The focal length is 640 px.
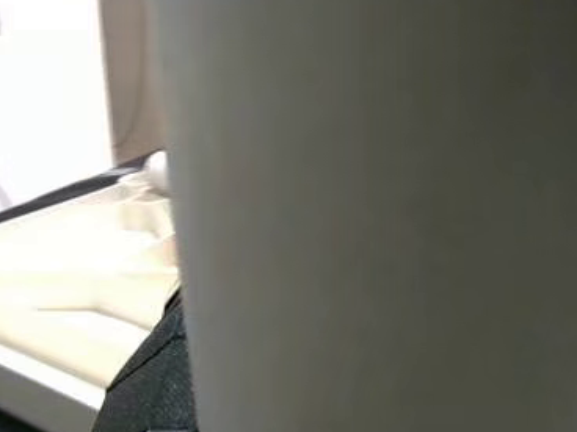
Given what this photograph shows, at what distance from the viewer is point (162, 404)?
0.070 meters

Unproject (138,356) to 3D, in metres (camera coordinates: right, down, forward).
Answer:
(-0.018, 0.017, 0.079)

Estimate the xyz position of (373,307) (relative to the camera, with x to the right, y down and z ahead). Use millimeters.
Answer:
(7, 7, 49)

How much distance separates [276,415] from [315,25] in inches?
1.35

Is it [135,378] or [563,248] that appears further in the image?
[135,378]

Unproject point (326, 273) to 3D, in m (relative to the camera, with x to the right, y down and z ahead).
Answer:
(0.003, 0.004, 0.049)

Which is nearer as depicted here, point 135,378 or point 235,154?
point 235,154

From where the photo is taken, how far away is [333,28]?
0.041m

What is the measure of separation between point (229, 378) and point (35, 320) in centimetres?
40.2

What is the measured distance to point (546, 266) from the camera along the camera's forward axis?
0.045m

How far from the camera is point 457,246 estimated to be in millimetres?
46

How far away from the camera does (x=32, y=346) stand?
1.311 ft

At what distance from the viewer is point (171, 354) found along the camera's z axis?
77mm

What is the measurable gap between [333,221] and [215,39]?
16mm

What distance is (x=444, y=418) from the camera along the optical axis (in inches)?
2.08

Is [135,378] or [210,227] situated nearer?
[210,227]

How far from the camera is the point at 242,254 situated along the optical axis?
5.3cm

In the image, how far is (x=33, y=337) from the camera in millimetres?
407

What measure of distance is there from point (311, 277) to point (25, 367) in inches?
14.93

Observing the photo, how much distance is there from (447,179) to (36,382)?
0.377 m
